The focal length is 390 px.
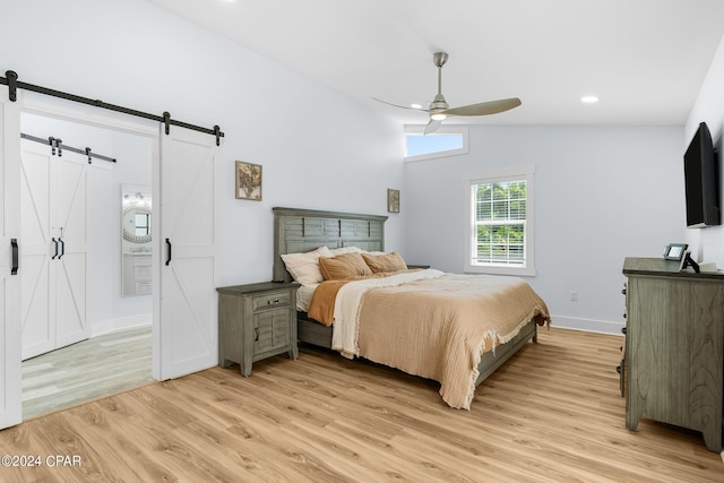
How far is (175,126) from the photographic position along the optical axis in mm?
3316

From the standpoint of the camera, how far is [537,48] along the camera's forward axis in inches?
116

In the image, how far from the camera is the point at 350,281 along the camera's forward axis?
155 inches

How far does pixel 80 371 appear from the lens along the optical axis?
345 centimetres

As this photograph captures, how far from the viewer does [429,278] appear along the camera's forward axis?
433 centimetres

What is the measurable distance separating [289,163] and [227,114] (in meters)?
0.88

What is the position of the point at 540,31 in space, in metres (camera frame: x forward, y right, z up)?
(2.70, 1.23, 1.45)

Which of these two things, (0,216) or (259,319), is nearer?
(0,216)

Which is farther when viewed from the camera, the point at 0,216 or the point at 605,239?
the point at 605,239

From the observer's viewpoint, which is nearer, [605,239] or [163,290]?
[163,290]

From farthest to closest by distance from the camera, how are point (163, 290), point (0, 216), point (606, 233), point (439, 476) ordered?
point (606, 233) → point (163, 290) → point (0, 216) → point (439, 476)

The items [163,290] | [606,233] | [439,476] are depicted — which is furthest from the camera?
[606,233]

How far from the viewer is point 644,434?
2.35 meters

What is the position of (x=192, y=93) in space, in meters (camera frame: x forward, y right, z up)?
(3.48, -1.50, 1.32)

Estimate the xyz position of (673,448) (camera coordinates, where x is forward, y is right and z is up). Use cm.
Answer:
(220, 175, -116)

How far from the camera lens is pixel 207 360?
3.57 metres

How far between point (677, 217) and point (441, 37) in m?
3.55

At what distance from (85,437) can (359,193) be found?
13.3 feet

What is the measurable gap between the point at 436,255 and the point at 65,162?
4930 millimetres

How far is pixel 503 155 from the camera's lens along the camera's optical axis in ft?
18.2

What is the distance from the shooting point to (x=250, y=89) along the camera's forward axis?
3982 mm

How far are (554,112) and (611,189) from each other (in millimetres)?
1223

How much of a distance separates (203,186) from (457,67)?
2.55 m
